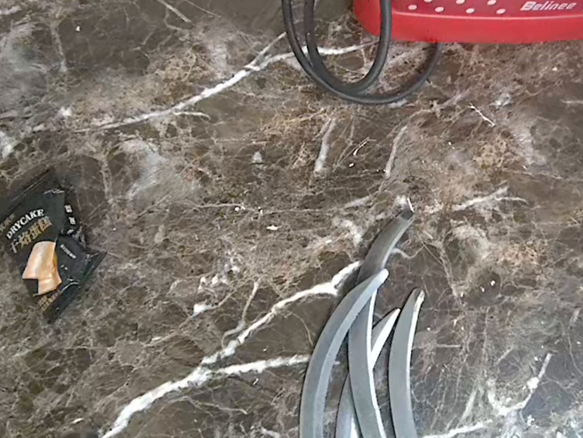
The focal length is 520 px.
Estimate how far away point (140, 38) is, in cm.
39.3
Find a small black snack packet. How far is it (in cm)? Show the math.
Location: (38, 227)
Opposite edges: (18, 190), (79, 294)
Apparent size = sqrt((79 - 18)^2 + (294 - 190)^2) = 121 px
Real size: about 7.8 cm
Distance = focal length * real size / apparent size = 520 * 7.8 / 121 = 33.5 cm
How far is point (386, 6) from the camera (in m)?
0.307
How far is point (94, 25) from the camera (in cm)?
39.0
